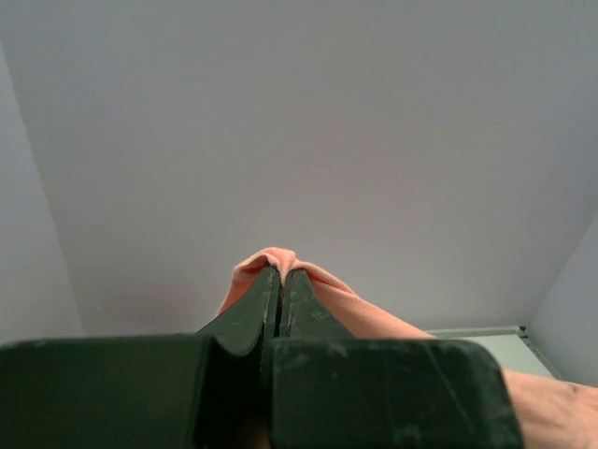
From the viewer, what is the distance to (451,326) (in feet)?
3.33

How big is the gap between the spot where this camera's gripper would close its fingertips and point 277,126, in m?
0.53

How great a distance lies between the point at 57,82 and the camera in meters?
0.56

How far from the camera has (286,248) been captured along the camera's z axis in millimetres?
787

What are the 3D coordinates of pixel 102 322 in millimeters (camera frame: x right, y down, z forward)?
(-453, 209, 824)

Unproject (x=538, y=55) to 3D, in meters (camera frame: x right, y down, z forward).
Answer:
(0.418, -0.307, 0.637)

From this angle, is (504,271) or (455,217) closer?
(455,217)

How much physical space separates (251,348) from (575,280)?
3.653 feet

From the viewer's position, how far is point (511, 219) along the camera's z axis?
0.83 meters

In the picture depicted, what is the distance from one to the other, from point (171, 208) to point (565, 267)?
0.98 m

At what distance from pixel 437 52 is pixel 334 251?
42.8 centimetres

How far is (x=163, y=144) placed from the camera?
631mm

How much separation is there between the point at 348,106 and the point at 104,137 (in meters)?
0.42

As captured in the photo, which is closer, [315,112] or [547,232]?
[315,112]

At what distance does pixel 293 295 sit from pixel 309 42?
56.9 cm

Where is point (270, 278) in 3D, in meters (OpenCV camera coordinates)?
(-0.010, 0.016, 0.121)

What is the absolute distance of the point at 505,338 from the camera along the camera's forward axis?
100.9cm

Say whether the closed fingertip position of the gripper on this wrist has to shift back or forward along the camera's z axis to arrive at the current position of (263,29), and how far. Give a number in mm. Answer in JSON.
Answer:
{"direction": "forward", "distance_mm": 409}

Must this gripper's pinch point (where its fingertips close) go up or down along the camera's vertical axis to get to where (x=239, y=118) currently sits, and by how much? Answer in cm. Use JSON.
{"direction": "up", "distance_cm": 20.7}

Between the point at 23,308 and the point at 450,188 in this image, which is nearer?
the point at 23,308

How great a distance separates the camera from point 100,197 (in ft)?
2.18

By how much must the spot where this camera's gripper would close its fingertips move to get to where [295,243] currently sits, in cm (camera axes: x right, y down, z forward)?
(-0.7, 1.3, 63.5)

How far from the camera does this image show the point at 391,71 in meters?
0.62

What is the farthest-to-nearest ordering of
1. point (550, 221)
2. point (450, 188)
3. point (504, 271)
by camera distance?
point (504, 271), point (550, 221), point (450, 188)

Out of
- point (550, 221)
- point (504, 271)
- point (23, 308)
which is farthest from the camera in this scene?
point (504, 271)

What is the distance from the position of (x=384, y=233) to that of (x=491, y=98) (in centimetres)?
33.1

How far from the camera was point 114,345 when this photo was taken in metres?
0.03
